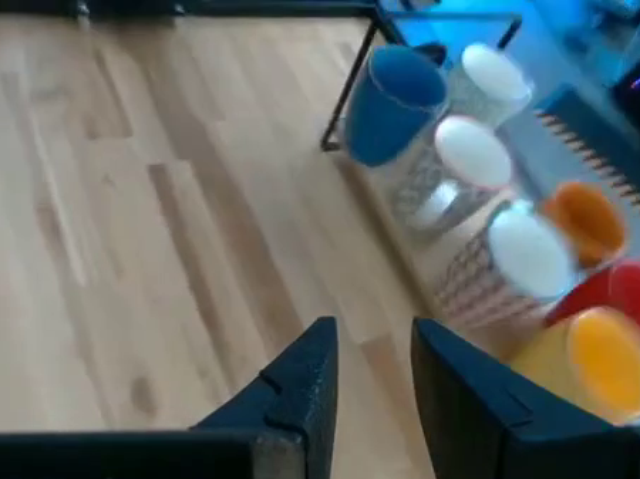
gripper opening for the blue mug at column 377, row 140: 7.8 cm.
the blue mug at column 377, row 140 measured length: 12.3 cm.
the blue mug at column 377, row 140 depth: 46.0 cm.
